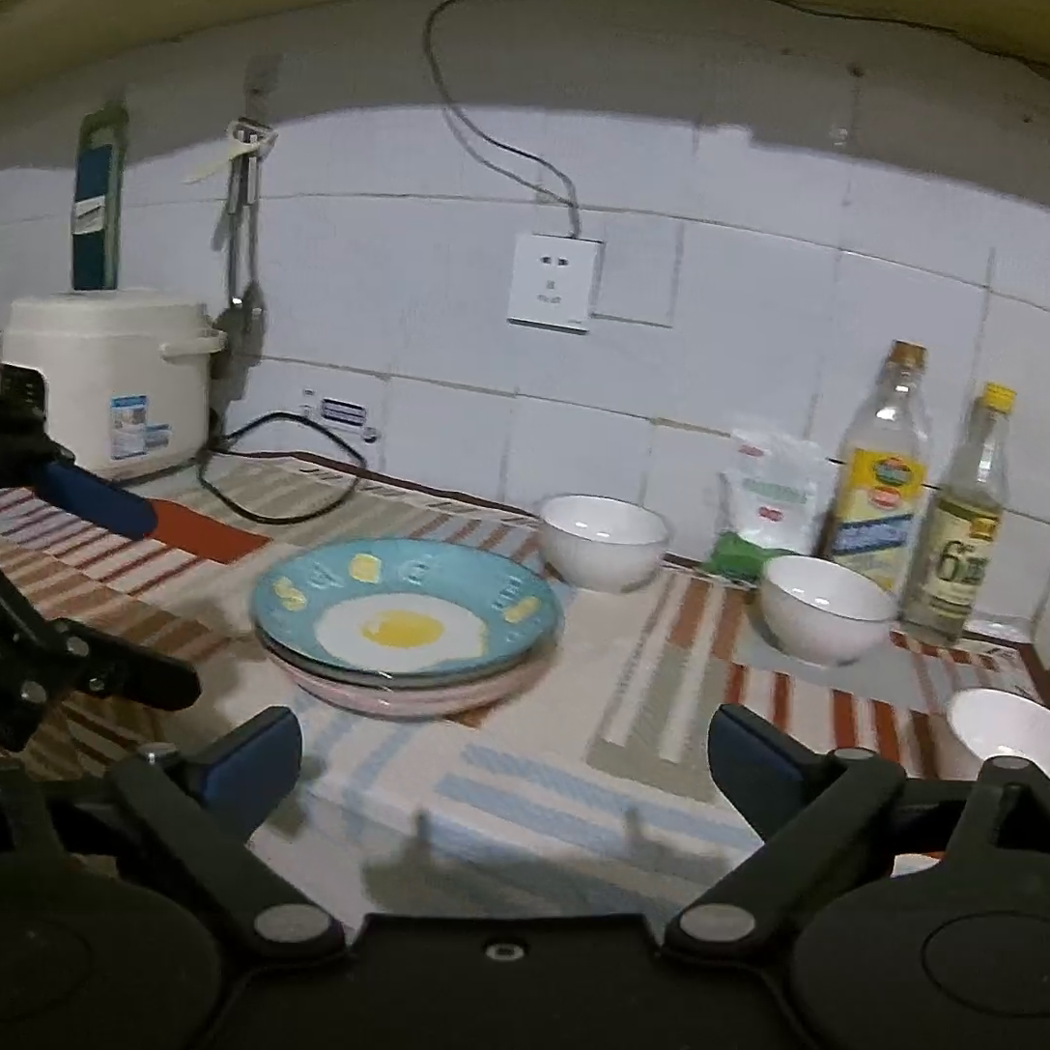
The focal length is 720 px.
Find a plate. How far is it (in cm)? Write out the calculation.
Pixel: (393, 610)
Opposite edges: (250, 610), (559, 610)
Size in the image = 559 − 250 = 309 px
Actual size ≈ 19.7 cm
Distance from the camera = focal length × actual size / size in the image = 720 × 19.7 / 309 = 45.9 cm
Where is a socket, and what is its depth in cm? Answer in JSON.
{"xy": [553, 283], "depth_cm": 67.8}
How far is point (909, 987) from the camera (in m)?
0.04
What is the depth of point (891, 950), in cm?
4.8
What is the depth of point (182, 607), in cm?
50.6
